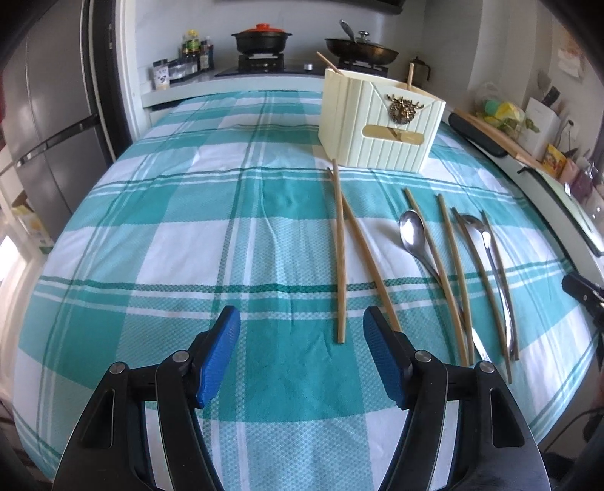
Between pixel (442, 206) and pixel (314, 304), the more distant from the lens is pixel (442, 206).
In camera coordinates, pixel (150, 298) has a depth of 15.4 cm.
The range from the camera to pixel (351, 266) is 18.9 cm.
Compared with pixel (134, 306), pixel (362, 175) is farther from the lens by 13.7 cm.
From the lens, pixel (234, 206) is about 23.0 cm away.
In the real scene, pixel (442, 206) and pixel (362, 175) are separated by 11.4 cm, point to point.
